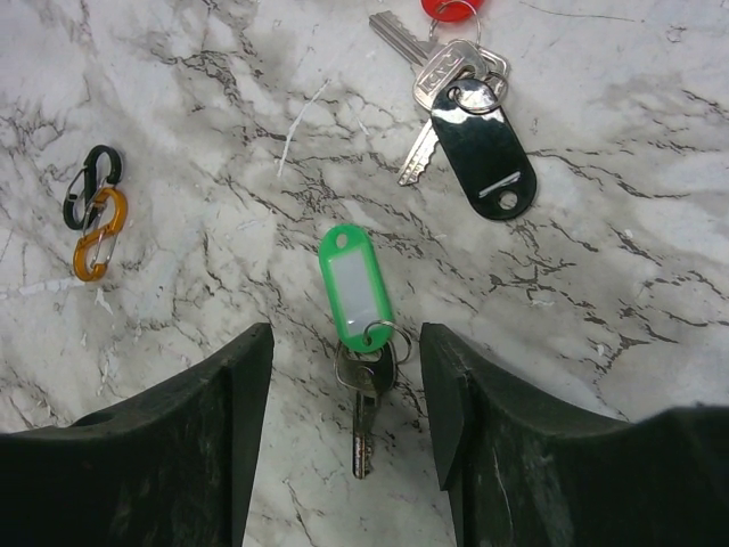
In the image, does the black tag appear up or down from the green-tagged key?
up

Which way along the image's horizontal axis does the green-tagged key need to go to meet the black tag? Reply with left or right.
right

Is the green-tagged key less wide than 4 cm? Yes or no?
Yes

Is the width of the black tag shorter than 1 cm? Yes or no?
No

